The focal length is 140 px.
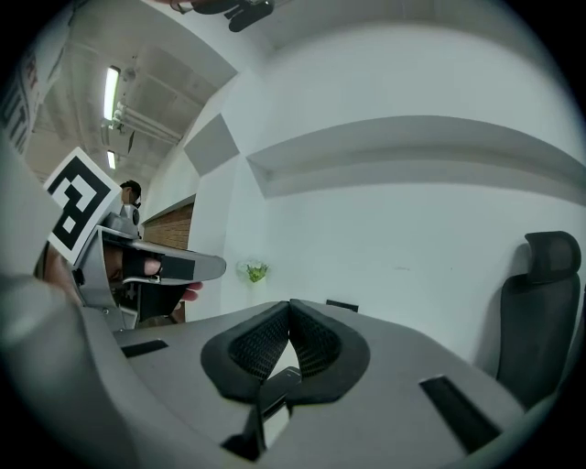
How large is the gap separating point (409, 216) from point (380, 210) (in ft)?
0.329

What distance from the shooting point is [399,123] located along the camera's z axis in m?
0.295

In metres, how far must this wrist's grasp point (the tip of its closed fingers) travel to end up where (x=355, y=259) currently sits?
0.400

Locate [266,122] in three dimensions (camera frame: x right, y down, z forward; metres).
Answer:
(-0.118, -0.499, 0.528)

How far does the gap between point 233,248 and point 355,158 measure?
0.602m

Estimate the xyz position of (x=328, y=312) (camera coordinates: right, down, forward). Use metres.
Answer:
(0.024, 0.054, 0.083)

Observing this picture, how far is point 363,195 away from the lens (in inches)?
17.95

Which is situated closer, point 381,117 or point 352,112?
point 381,117

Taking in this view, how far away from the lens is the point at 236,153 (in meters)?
0.547

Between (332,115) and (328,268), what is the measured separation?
529 millimetres

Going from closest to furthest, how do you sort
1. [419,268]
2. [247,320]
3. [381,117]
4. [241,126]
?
1. [247,320]
2. [381,117]
3. [419,268]
4. [241,126]

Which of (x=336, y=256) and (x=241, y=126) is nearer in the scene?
(x=336, y=256)

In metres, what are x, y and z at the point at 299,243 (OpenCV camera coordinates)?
(0.028, 0.045, 0.547)

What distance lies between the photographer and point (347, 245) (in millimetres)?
460

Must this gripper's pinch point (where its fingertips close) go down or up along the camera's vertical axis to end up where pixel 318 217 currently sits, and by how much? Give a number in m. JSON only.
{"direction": "up", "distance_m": 0.109}

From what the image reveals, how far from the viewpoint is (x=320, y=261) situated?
49.6 cm

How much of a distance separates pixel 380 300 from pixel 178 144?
10.595 ft

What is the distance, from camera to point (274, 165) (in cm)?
62.5

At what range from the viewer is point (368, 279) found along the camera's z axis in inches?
16.07

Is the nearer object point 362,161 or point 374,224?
point 374,224

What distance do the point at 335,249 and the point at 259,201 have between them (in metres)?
0.407

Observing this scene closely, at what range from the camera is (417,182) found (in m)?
0.364

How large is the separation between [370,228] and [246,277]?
505 millimetres

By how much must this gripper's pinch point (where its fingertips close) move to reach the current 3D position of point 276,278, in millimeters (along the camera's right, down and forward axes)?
(-65, 144, 466)

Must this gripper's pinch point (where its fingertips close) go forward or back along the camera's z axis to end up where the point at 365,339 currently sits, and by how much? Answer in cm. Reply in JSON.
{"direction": "back", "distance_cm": 5.4}

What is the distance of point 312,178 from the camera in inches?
22.13

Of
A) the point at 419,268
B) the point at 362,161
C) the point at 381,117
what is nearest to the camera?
the point at 381,117
